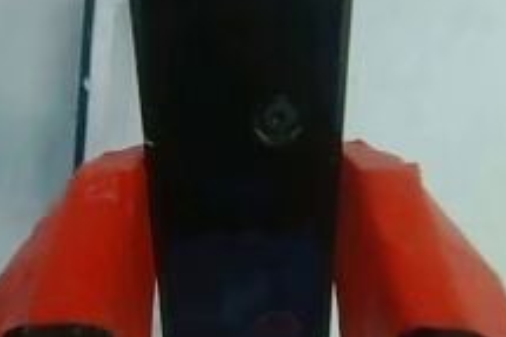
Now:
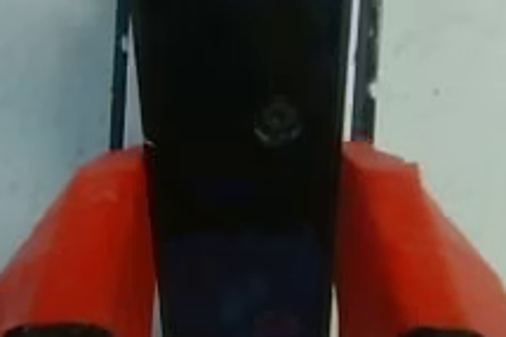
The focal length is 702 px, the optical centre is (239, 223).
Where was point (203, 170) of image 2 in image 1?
moved
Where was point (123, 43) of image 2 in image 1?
[86, 82]
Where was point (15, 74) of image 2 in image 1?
[2, 101]
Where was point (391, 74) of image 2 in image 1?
hidden
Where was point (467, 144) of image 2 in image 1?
hidden
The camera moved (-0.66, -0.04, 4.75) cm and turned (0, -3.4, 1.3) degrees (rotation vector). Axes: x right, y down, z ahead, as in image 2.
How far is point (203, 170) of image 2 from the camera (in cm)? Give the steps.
Match in image 1: it moved, so can't triangulate
Estimated depth ≈ 11.3 cm
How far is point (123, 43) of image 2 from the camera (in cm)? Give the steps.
Match in image 1: (86, 82)
Lens distortion: small
With the camera's turn undone = (86, 82) rotated by (0, 3.4, -1.3) degrees = (126, 87)
Shift in y = 87 - 43 = 44 px
Pixels from centre = 87 - 223 = -136 px
Depth = (focal length * move down - pixels from centre * move ahead) / shift = (702 * (-0.04) - (-136) * 4.75) / 44 = (-28.08 - (-646)) / 44 = 617.92 / 44 = 14.0 cm
